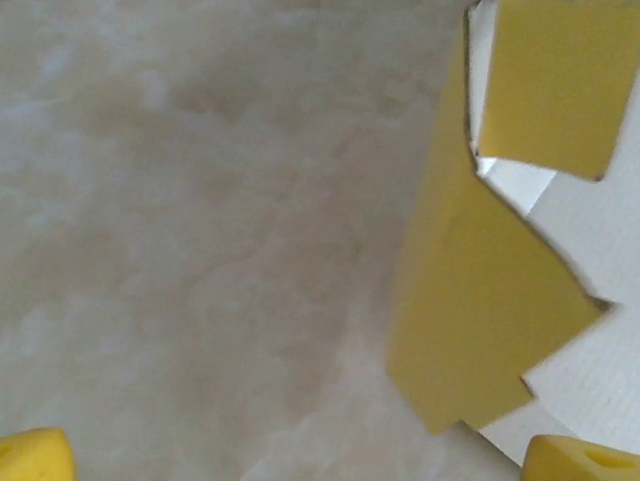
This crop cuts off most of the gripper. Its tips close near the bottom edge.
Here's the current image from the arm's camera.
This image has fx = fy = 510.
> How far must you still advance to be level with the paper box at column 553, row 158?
3.0 cm or so.
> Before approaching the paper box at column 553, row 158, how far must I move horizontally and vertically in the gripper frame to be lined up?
Go 5.0 cm right and 4.9 cm up.
